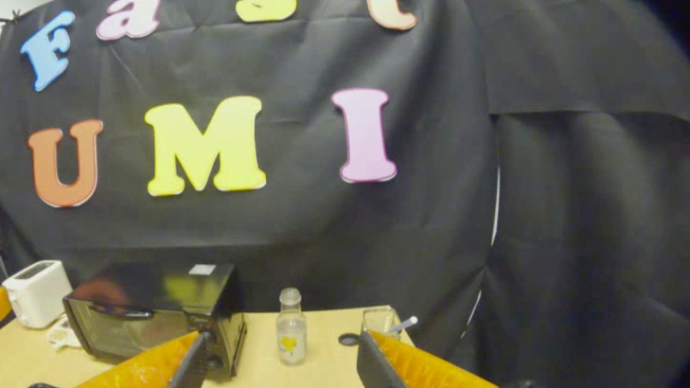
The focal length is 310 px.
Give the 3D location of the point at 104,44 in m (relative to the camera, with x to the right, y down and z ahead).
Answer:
(-0.783, -0.646, 0.690)

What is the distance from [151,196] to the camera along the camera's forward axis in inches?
29.94

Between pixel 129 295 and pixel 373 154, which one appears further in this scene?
pixel 373 154

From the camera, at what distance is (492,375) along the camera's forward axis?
0.76 metres

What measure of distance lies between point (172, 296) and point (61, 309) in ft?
1.75

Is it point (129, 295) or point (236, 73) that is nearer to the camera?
point (129, 295)

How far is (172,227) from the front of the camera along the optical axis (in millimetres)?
777

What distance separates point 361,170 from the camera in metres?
0.86

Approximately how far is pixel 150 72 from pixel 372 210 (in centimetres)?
84.1

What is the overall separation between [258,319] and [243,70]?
809 millimetres

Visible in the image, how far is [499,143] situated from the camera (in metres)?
0.87

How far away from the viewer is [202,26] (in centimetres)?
76.9

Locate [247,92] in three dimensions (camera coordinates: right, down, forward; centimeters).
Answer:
(-26.9, -34.6, 81.4)

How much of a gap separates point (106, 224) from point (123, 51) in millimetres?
672

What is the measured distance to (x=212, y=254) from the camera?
80.5cm

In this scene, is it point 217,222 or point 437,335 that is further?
point 437,335

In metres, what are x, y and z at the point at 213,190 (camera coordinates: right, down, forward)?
(-0.370, -0.015, 0.802)

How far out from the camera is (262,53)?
0.82 metres

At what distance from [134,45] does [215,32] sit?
0.926 feet

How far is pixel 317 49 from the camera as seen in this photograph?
84.6cm

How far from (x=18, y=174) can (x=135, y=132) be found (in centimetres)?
52.5
